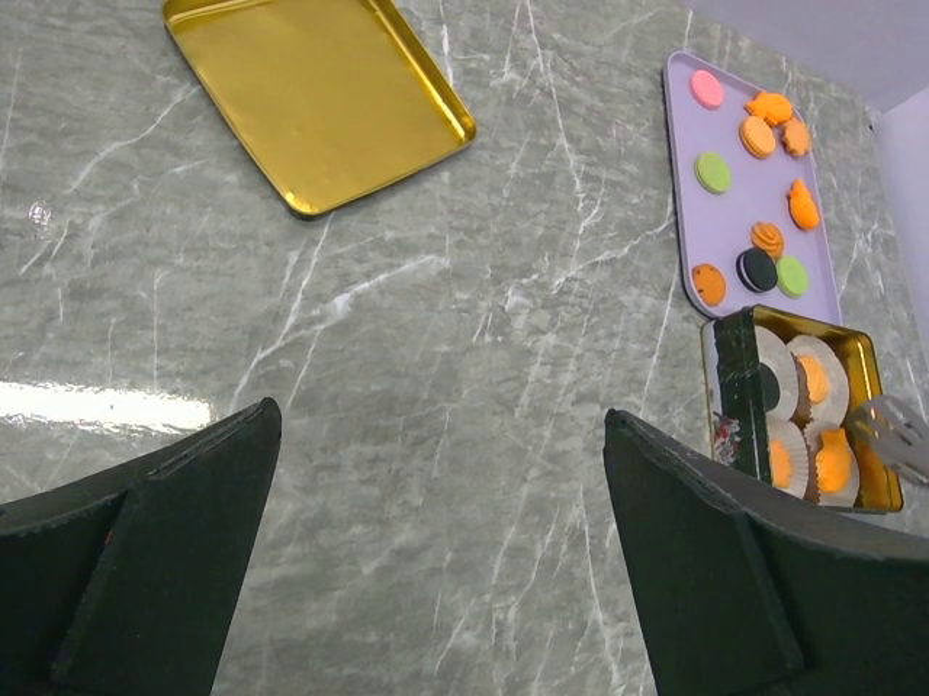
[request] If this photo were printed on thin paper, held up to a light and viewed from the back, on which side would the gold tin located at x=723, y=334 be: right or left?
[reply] left
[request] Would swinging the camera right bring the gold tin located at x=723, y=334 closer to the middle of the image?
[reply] yes
